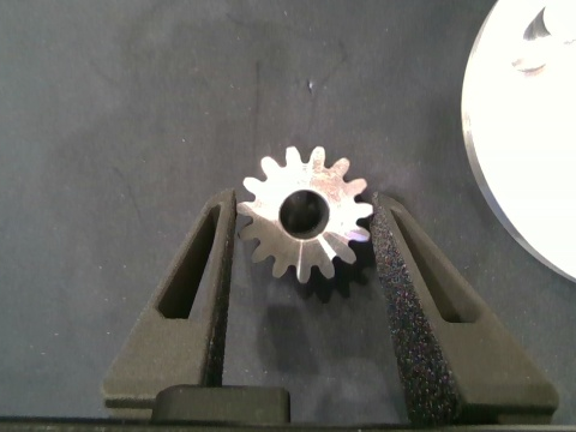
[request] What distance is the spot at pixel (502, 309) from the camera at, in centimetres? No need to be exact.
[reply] That's 14 centimeters.
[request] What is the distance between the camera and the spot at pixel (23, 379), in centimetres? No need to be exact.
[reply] The depth is 15 centimeters.
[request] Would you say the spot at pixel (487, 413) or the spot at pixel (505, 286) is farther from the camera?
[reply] Probably the spot at pixel (505, 286).
